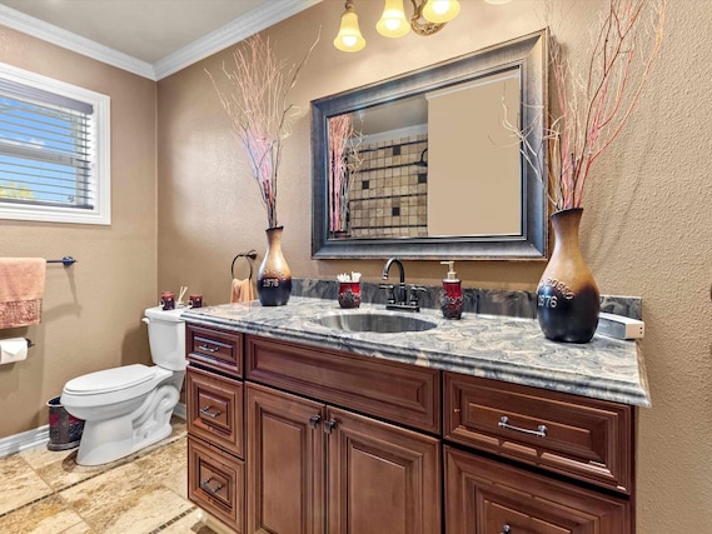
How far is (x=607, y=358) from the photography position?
821mm

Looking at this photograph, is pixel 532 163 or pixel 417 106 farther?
pixel 417 106

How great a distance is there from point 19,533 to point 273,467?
1.24 meters

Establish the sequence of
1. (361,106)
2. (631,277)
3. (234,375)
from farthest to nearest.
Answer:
1. (361,106)
2. (234,375)
3. (631,277)

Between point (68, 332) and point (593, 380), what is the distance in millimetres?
2944

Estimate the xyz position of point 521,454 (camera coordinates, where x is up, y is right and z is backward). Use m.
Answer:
(-0.40, 0.35, -0.79)

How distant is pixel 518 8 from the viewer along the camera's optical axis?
134cm

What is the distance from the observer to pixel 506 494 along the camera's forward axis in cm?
81

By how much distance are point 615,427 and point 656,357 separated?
0.62 meters

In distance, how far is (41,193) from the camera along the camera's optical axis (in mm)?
2450

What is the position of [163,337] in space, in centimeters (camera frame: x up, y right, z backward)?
(-44, -120, -242)

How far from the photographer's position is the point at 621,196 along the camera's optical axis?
45.9 inches

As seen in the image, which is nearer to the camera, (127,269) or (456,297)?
(456,297)

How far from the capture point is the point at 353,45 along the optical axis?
1510 millimetres

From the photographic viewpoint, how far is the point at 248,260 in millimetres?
2309

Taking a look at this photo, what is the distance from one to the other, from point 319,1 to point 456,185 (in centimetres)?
125

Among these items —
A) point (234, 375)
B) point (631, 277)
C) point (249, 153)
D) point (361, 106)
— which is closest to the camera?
point (631, 277)

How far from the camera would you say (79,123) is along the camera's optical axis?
2590 millimetres

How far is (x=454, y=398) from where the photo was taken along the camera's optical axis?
880mm

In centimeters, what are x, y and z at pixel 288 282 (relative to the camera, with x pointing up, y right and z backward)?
(-7, -30, -174)

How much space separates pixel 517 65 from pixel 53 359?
9.91 ft

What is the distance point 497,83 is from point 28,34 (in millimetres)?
2739

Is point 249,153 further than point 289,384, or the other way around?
point 249,153
